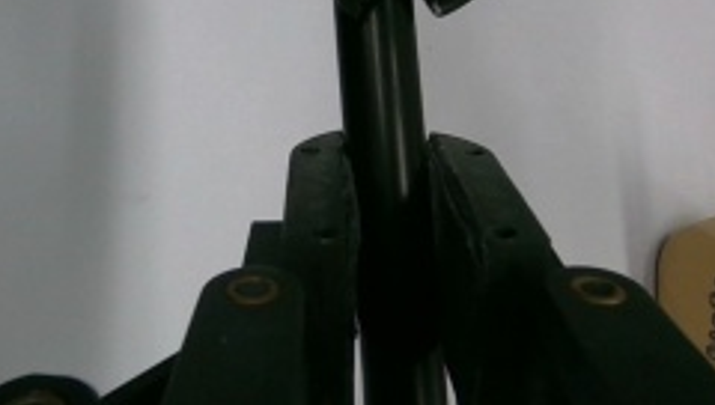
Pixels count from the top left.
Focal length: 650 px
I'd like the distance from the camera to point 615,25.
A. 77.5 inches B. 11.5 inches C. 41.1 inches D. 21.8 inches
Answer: B.
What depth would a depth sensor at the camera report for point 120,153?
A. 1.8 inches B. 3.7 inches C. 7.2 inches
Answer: C.
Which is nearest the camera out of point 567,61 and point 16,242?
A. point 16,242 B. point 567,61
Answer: A.
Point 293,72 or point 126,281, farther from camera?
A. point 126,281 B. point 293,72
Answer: B.
